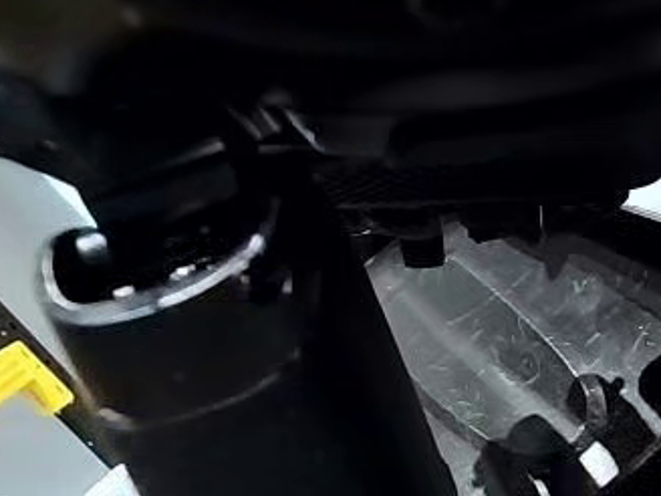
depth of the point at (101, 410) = 69 millimetres
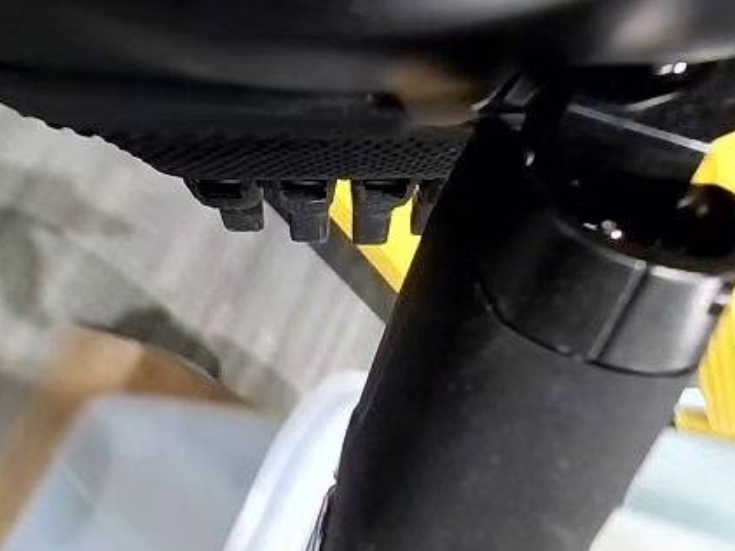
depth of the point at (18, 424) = 538 millimetres
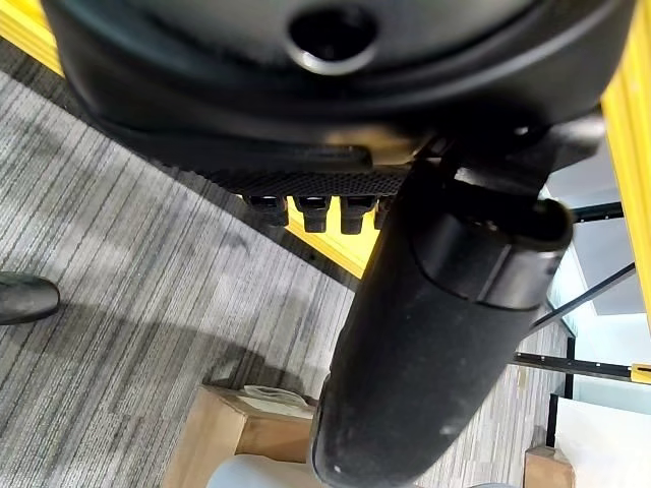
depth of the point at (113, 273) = 472 millimetres
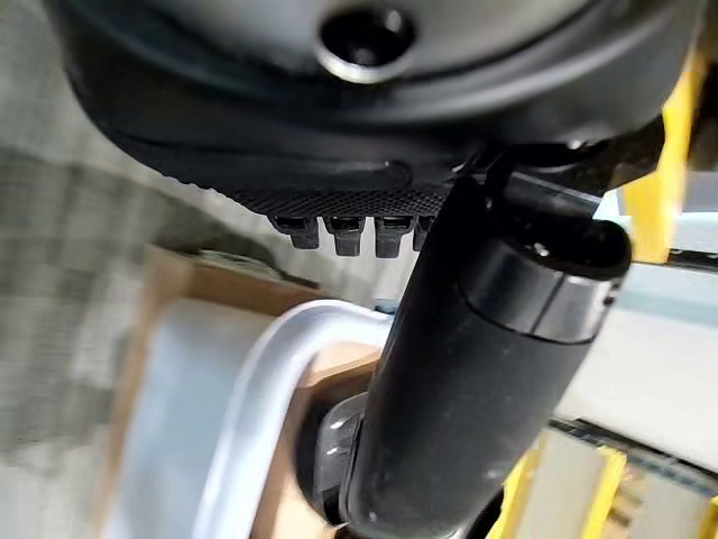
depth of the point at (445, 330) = 76 millimetres
